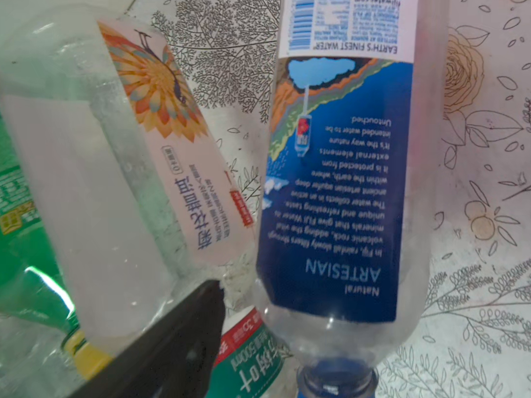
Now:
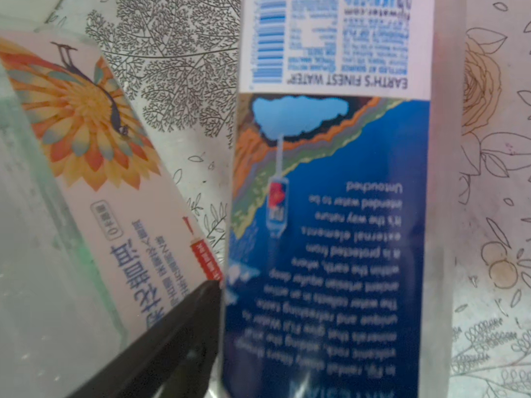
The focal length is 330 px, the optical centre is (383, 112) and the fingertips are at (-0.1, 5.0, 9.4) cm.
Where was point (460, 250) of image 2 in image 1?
[447, 206]
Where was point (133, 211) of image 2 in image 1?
[190, 159]
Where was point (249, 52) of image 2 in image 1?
[287, 28]
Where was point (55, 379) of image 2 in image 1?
[136, 267]
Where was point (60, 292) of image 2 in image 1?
[139, 208]
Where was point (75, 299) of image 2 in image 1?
[148, 217]
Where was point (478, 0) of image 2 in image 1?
[466, 3]
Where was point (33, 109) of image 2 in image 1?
[124, 75]
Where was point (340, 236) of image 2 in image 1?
[346, 154]
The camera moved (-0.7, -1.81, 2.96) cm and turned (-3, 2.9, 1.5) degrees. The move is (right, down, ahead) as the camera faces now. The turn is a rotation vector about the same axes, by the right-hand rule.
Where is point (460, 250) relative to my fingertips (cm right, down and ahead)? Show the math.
In image 1: (447, 206)
Lens distortion: small
Without the rotation = (447, 206) rotated by (3, -2.9, -1.5) degrees = (431, 185)
Disparity in y = 185 - 250 = -65 px
Pixels from centre = 185 - 112 = 73 px
Depth = (focal length · move down - pixels from centre · move ahead) / disparity = (330 · (-1.81) - 73 · 2.96) / (-65) = (-597.3 - 216.08) / (-65) = -813.38 / (-65) = 12.5 cm
Right of the camera ≈ 2.9 cm
Down from the camera ≈ 4.9 cm
Offset = (right, down, depth) - fingertips = (2.9, 4.9, 12.5) - (-0.1, 5.0, 9.4) = (3.0, -0.1, 3.1) cm
Would the fingertips close on that exact spot? no
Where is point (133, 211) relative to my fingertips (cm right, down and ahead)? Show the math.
In image 1: (190, 159)
Lens distortion: small
Without the rotation = (190, 159) rotated by (3, -2.9, -1.5) degrees = (169, 148)
Disparity in y = 148 - 211 = -63 px
Pixels from centre = 148 - 112 = 36 px
Depth = (focal length · move down - pixels from centre · move ahead) / disparity = (330 · (-1.81) - 36 · 2.96) / (-63) = (-597.3 - 106.56) / (-63) = -703.86 / (-63) = 11.2 cm
Right of the camera ≈ -8.5 cm
Down from the camera ≈ 3.2 cm
Offset = (right, down, depth) - fingertips = (-8.5, 3.2, 11.2) - (-0.1, 5.0, 9.4) = (-8.4, -1.8, 1.8) cm
Would the fingertips close on that exact spot? no
